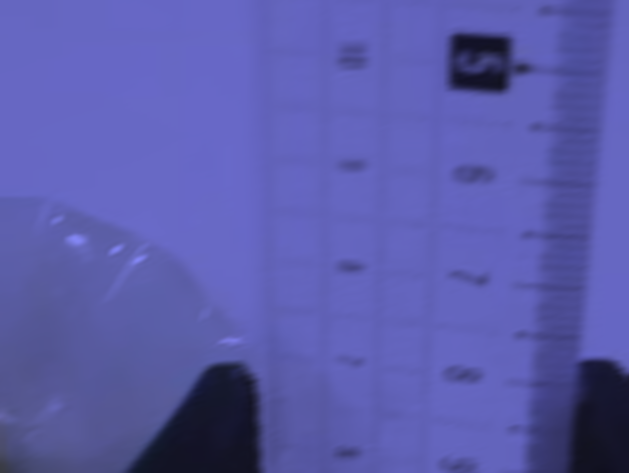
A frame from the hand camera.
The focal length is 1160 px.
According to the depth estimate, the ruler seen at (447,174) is 3.9 inches from the camera.
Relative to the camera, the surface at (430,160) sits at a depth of 3.9 inches.
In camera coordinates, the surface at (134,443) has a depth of 14.9 inches.
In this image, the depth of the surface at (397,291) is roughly 4.1 inches.
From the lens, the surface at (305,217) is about 4.1 inches away.
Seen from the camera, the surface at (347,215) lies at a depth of 4.1 inches.
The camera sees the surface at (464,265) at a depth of 4.0 inches.
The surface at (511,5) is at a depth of 3.6 inches.
